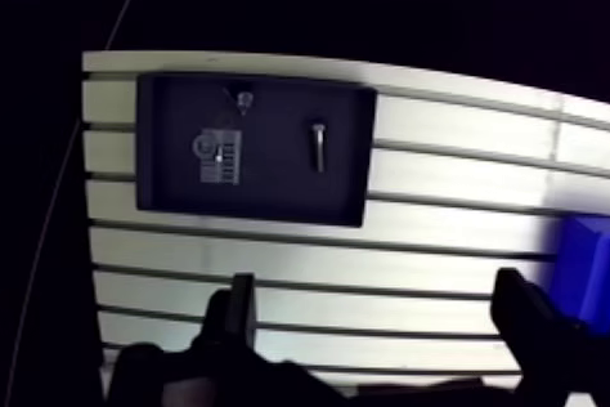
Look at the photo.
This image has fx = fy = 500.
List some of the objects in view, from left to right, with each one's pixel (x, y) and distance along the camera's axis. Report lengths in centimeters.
1. small metal part: [243, 99], 41.6 cm
2. dark gray tray: [254, 147], 44.7 cm
3. small metal part: [318, 129], 42.5 cm

